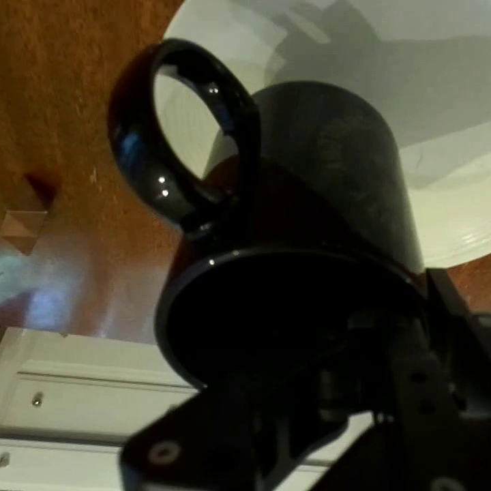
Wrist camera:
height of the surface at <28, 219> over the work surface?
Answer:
22 mm
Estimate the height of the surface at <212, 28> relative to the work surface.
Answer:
20 mm
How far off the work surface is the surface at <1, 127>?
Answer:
0 mm
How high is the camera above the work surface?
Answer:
208 mm
